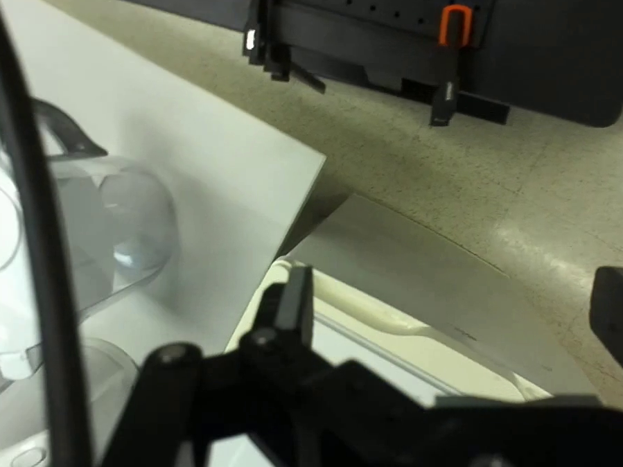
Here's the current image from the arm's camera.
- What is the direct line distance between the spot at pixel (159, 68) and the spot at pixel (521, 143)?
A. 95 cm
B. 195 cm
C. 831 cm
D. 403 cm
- A
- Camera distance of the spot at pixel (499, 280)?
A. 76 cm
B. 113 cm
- B
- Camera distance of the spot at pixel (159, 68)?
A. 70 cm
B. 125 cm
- A
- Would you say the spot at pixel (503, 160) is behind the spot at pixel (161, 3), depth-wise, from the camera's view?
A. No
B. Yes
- B
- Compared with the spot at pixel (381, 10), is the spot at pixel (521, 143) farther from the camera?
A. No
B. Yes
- B
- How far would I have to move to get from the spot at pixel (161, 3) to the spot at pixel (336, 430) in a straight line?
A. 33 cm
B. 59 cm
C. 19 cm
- B
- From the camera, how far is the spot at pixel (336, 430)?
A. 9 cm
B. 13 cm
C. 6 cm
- A
